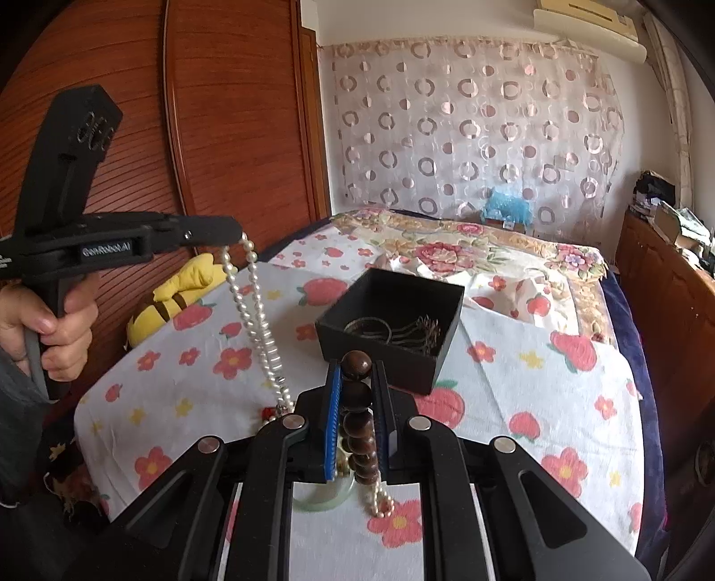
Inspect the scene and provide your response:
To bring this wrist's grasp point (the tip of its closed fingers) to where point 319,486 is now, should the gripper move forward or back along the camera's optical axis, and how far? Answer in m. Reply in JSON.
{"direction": "forward", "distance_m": 0.056}

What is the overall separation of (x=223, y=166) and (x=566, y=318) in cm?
131.4

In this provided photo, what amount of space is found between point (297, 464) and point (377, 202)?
231.2 cm

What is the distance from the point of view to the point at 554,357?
0.872 ft

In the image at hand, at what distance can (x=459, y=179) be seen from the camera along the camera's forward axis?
178.5 cm

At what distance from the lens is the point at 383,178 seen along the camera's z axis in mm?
2064

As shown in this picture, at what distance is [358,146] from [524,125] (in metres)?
1.315

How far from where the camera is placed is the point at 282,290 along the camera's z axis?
438 millimetres

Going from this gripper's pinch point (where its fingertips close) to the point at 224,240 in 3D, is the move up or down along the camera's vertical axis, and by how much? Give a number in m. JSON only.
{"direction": "up", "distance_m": 0.075}

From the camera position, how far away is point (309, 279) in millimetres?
461

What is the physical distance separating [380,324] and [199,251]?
82.9 cm

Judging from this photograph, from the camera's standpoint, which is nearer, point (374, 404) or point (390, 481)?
point (390, 481)

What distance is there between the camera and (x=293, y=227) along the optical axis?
51.47 inches

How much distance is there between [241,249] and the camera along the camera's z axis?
3.448 ft

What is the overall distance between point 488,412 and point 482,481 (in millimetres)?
198

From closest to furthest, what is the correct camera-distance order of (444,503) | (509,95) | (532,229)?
(444,503) < (509,95) < (532,229)

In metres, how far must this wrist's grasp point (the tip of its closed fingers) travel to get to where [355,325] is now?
0.205

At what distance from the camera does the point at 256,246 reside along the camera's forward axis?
112.4cm

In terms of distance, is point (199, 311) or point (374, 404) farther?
point (199, 311)

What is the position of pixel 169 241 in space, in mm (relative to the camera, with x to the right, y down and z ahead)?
(-102, -33, 123)

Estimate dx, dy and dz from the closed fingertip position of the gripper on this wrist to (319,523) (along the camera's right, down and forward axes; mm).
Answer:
(-29, 133, 29)

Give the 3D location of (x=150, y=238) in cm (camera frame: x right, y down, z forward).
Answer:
(-10.1, -3.1, 10.5)

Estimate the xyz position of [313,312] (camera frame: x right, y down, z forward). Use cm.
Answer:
(-5.9, 1.5, 38.2)

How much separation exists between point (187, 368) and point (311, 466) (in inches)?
12.42

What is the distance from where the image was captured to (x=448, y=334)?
0.255 meters

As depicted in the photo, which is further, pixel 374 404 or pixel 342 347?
pixel 342 347

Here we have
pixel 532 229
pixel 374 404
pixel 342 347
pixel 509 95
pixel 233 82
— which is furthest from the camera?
pixel 532 229
